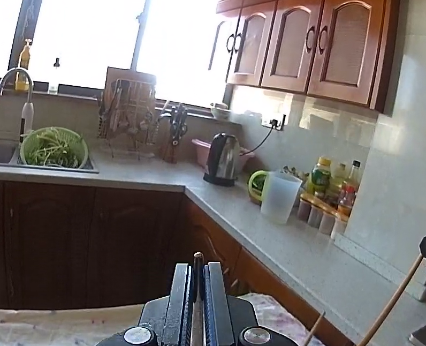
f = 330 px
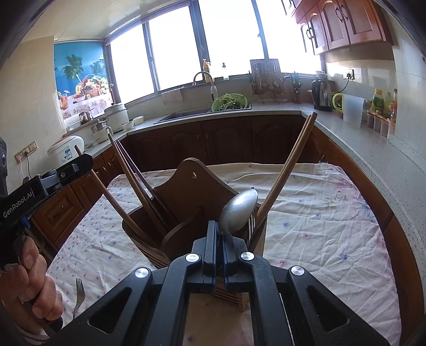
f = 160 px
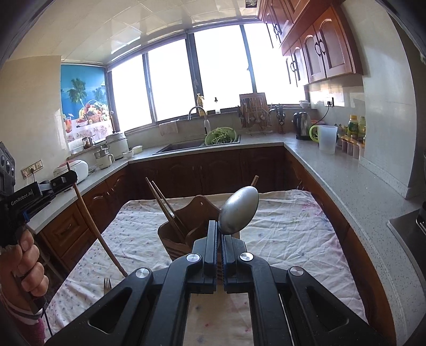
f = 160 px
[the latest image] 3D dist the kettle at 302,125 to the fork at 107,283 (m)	1.47
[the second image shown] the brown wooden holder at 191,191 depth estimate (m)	0.17
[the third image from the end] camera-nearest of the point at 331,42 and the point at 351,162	point at 331,42
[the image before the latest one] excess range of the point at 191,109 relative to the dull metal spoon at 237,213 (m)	1.46
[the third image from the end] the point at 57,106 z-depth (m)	1.53
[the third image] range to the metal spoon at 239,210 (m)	0.10
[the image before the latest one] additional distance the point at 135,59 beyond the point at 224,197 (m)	1.33
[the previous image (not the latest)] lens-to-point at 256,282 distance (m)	0.06
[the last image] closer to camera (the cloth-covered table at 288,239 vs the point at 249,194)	point at 249,194
